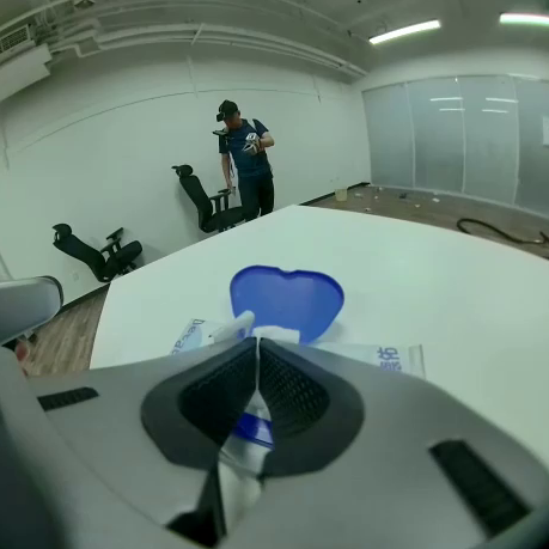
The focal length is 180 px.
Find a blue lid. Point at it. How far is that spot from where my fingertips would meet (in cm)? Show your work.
Where the fingertips would meet: at (246, 336), depth: about 10.7 cm
Blue lid: at (305, 302), depth: about 15.1 cm
Ahead = object depth - fingertip depth = 15.1 - 10.7 = 4.4 cm
Right of the fingertips: about 4.9 cm
Down from the fingertips: about -0.9 cm
Total distance = sqrt(ahead^2 + right^2 + down^2) = sqrt(4.4^2 + 4.9^2 + (-0.9)^2) = 6.6 cm
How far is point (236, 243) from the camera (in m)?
0.395
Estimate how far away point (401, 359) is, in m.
0.095
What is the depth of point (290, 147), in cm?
260.7
